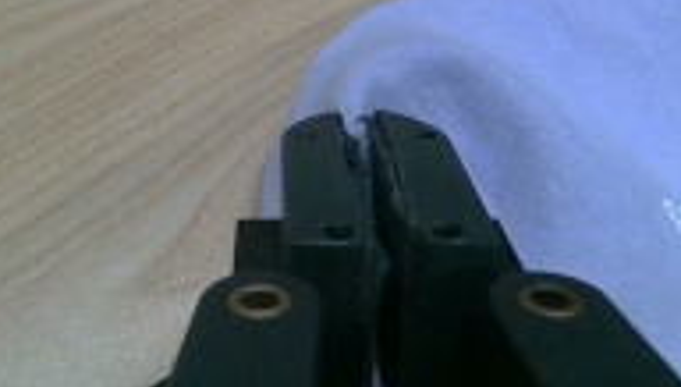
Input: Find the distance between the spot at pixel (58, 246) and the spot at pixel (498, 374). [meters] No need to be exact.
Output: 0.08
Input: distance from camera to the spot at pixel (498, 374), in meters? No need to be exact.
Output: 0.07
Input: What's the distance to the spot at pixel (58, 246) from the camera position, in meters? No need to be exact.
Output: 0.12
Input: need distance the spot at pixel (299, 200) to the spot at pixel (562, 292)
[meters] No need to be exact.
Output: 0.03
